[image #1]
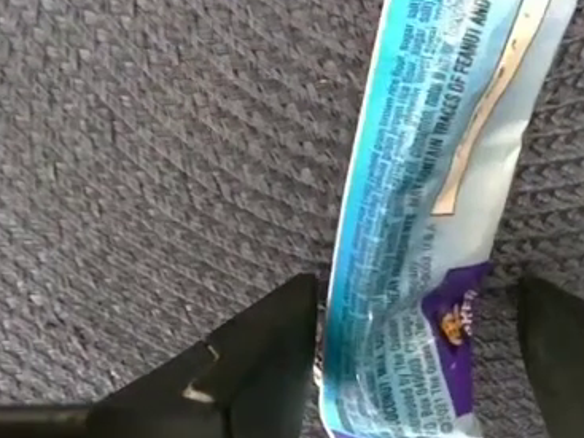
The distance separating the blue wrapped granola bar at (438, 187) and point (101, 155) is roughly 0.069 metres.
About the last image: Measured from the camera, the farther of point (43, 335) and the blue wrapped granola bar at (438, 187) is point (43, 335).
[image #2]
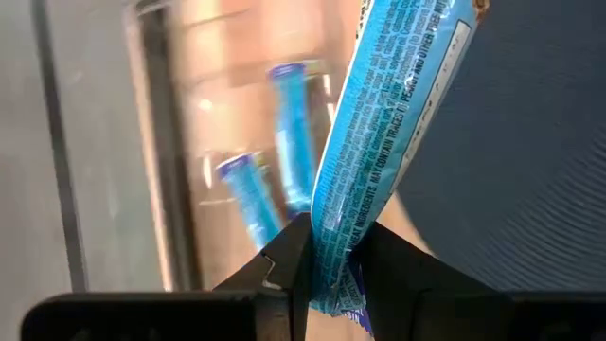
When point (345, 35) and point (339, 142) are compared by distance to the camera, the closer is point (339, 142).
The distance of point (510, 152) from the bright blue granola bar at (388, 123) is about 0.210 metres.
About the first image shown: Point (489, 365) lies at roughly 0.108 metres from the camera.
